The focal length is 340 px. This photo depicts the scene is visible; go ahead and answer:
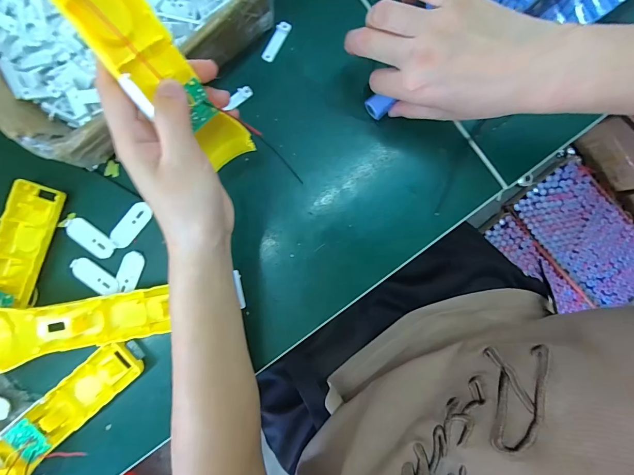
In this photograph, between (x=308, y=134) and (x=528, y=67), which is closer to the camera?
(x=528, y=67)

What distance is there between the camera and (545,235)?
968 mm

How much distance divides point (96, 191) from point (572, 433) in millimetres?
402

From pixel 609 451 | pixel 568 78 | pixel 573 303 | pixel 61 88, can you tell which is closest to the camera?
pixel 609 451

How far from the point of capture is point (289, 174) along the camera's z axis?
1.050ft

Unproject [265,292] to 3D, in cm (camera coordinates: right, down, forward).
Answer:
(-4.9, 5.2, 32.4)

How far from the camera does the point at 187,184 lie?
0.215 m

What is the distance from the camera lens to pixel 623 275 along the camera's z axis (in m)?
0.949

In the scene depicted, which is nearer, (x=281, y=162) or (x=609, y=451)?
(x=609, y=451)

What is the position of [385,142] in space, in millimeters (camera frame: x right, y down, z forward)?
(62, -86, 310)

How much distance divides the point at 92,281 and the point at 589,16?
0.491m

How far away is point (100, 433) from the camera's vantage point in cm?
33.7

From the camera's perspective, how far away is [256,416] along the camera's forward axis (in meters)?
0.304

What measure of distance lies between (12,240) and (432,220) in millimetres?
388

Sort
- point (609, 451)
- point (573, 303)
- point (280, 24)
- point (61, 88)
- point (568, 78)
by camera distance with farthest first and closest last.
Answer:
point (573, 303) → point (280, 24) → point (61, 88) → point (568, 78) → point (609, 451)

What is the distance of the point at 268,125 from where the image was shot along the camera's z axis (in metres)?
0.317

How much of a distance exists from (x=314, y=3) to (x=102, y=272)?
1.044ft

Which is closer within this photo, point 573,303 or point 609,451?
point 609,451

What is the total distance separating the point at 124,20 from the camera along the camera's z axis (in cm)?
20.0

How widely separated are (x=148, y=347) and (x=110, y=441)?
0.330 ft

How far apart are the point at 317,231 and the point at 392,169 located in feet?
0.290

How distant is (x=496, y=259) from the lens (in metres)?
0.436

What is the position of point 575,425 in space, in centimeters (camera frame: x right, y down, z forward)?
(14.2, 10.3, 18.9)
